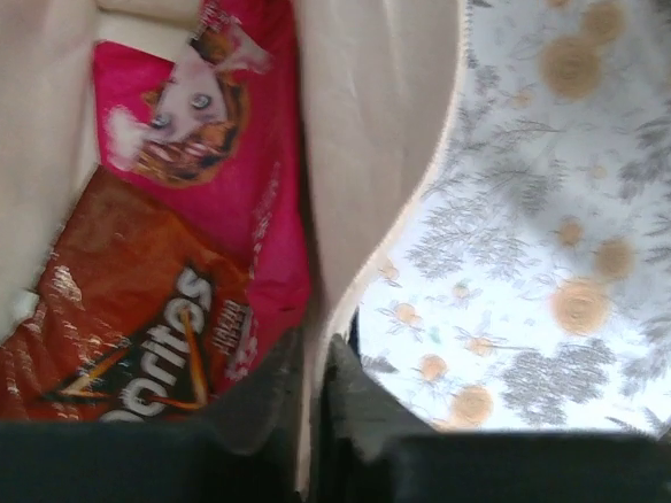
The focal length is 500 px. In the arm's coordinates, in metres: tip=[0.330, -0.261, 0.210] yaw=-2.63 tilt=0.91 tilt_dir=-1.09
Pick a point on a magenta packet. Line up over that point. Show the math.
Magenta packet: pixel (234, 195)
Where the gripper would land: (303, 319)
Error right in the picture ≈ -0.043 m
Error up in the picture ≈ 0.078 m
Picture right, in the arm's axes = (cos(yaw), sin(yaw)) = (cos(-2.63), sin(-2.63)) = (-0.872, -0.490)
Picture up, in the arm's axes = (-sin(yaw), cos(yaw)) = (0.490, -0.872)
Move = error right * picture right + error up * picture up = -0.043 * (-0.872, -0.490) + 0.078 * (0.490, -0.872) = (0.076, -0.047) m
Target = tip + move = (0.330, -0.261) + (0.076, -0.047) = (0.406, -0.308) m
Distance to move = sqrt(0.076^2 + (-0.047)^2) = 0.089 m
Lined up before moving (within 0.02 m)? 0.089 >= 0.02, so no
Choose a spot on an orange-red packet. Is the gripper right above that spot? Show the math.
Orange-red packet: pixel (118, 333)
Where the gripper would land: (303, 319)
Error right in the picture ≈ -0.111 m
Error up in the picture ≈ -0.008 m
Picture right, in the arm's axes = (cos(yaw), sin(yaw)) = (cos(-2.63), sin(-2.63)) = (-0.872, -0.490)
Picture up, in the arm's axes = (-sin(yaw), cos(yaw)) = (0.490, -0.872)
Move = error right * picture right + error up * picture up = -0.111 * (-0.872, -0.490) + (-0.008) * (0.490, -0.872) = (0.093, 0.061) m
Target = tip + move = (0.330, -0.261) + (0.093, 0.061) = (0.423, -0.200) m
Distance to move = sqrt(0.093^2 + 0.061^2) = 0.111 m
Lined up (within 0.02 m)? 0.111 >= 0.02, so no
